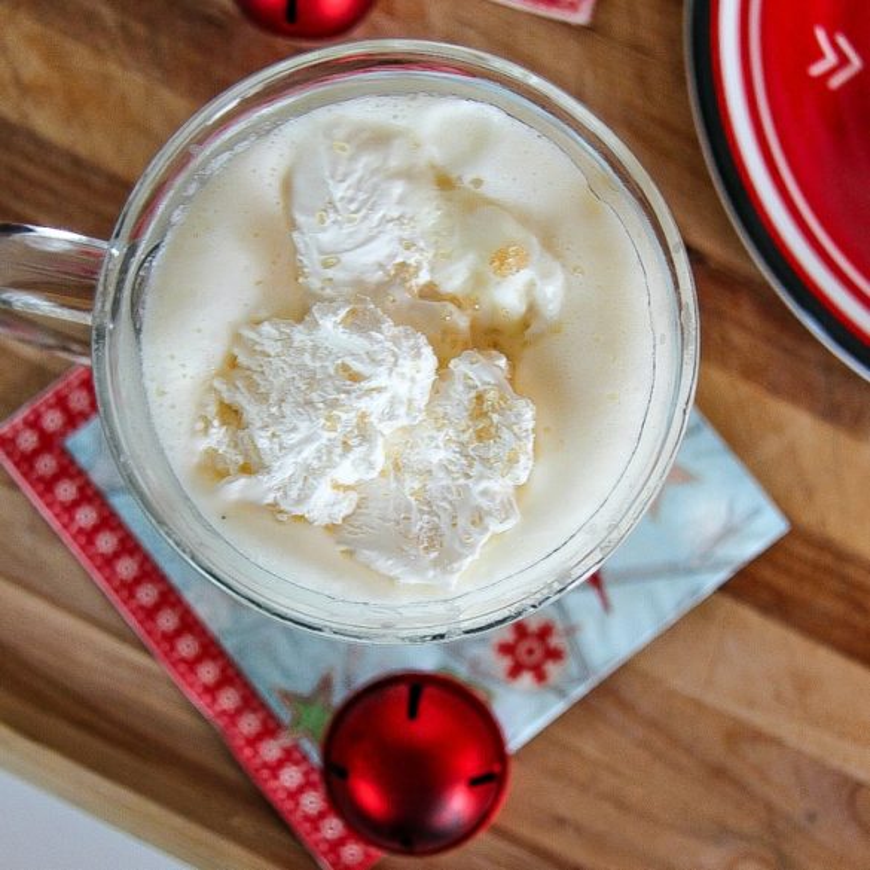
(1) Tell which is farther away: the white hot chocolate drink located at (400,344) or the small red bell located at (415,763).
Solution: the small red bell
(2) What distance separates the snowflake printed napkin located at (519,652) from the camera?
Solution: 31.7 cm
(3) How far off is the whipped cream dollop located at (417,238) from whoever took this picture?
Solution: 25.6 cm
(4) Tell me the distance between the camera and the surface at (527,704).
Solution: 31.8 cm
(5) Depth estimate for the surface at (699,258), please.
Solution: 31.5 cm
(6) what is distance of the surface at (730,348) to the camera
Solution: 31.6 cm
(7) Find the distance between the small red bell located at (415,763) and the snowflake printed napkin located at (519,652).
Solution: 3.0 cm
